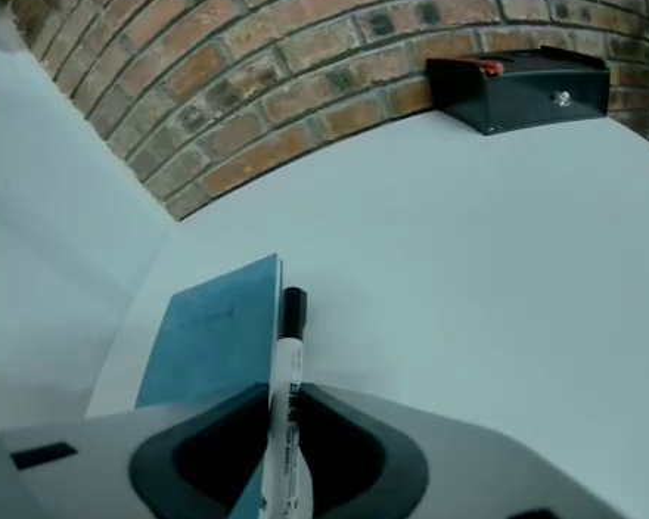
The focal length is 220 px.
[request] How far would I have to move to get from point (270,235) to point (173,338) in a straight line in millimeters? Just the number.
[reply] 146
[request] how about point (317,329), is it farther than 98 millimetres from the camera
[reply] yes
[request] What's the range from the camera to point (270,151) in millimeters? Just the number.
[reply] 358
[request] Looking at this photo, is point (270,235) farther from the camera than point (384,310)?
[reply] yes
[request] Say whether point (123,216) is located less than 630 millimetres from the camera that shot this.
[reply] yes
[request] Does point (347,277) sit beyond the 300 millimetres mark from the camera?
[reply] no
